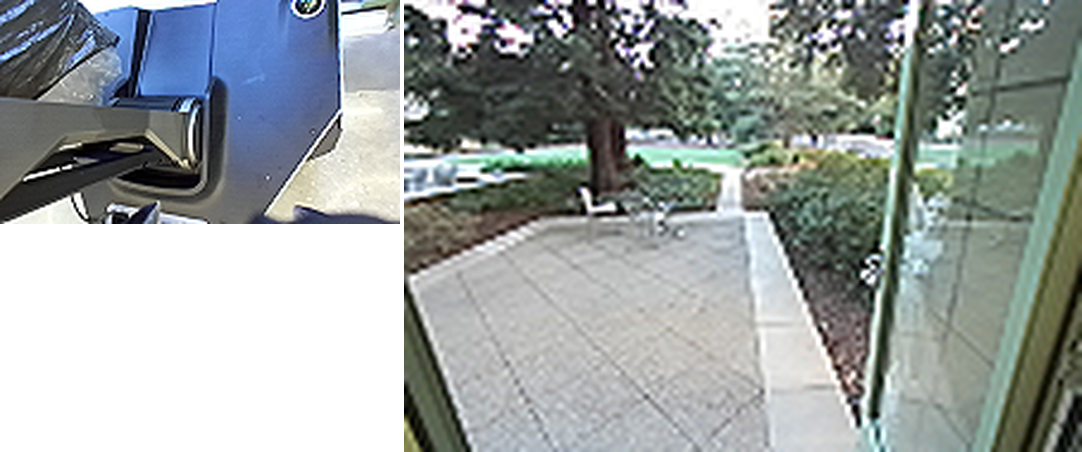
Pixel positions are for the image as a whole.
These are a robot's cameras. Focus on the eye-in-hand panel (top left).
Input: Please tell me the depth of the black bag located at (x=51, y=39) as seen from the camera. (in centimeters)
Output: Looks like 23.6 cm.
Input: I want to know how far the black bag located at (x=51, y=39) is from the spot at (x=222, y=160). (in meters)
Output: About 0.301 m apart.
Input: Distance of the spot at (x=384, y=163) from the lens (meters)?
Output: That's 0.583 m.
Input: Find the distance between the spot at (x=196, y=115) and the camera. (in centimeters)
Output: It's about 35.0 cm away.
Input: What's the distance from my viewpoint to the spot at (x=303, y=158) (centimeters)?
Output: It's 35.5 cm away.
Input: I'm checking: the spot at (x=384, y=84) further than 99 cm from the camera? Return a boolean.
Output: False
